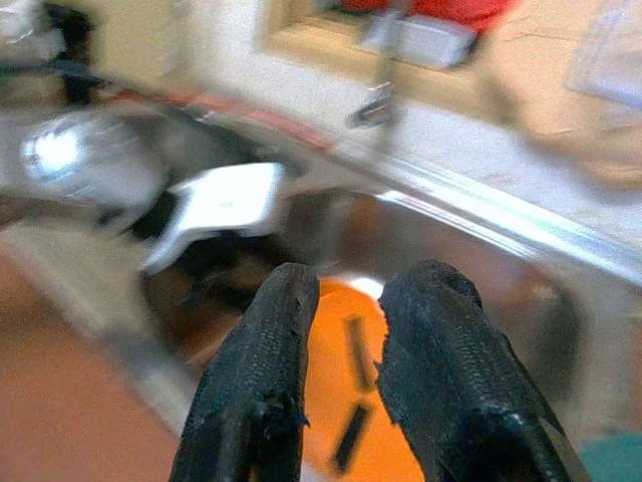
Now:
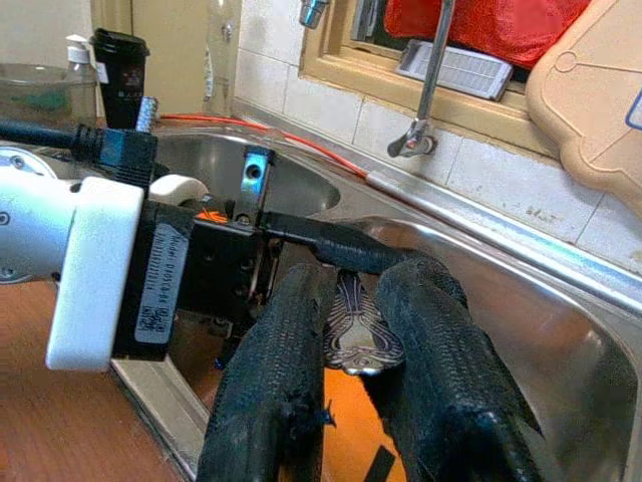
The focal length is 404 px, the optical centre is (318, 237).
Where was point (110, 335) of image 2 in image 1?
moved
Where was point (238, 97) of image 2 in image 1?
[197, 73]
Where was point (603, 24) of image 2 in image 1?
out of view
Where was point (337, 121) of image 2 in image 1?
[299, 94]
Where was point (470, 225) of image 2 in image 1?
[434, 192]
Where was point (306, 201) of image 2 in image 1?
hidden
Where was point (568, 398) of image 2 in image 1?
[528, 348]
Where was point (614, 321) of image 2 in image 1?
[568, 274]
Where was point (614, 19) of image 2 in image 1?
out of view
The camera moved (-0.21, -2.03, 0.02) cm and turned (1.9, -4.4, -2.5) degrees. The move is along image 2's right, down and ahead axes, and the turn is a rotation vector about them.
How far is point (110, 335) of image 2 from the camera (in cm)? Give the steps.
In image 1: it moved, so can't triangulate
Depth ≈ 10.3 cm
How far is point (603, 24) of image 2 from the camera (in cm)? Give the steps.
In image 1: out of view, so can't triangulate
Depth ≈ 43.3 cm
